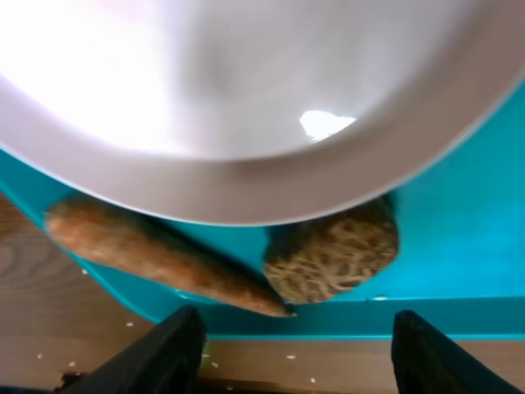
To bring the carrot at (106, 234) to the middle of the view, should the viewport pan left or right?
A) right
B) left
B)
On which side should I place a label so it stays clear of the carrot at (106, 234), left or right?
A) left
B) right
B)
